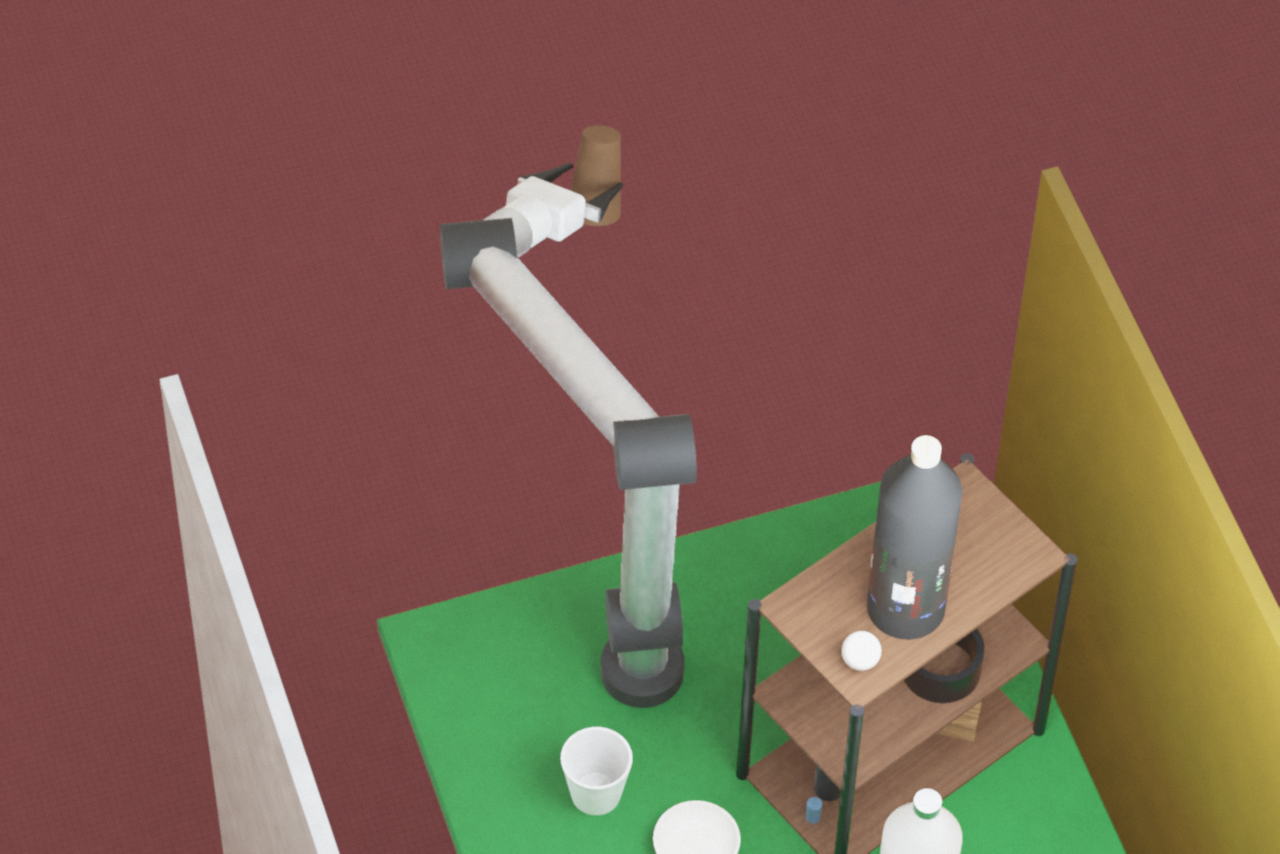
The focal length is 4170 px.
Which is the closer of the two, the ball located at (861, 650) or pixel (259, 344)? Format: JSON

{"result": "ball located at (861, 650)"}

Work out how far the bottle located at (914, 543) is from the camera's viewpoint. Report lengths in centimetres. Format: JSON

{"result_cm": 446}

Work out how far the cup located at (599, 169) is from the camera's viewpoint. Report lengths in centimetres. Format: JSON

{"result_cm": 497}

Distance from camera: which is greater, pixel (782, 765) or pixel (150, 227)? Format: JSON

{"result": "pixel (150, 227)"}

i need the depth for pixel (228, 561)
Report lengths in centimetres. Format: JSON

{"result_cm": 441}

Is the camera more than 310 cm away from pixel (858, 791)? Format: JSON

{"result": true}

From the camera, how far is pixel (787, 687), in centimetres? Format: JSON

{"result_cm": 479}

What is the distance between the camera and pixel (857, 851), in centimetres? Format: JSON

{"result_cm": 488}

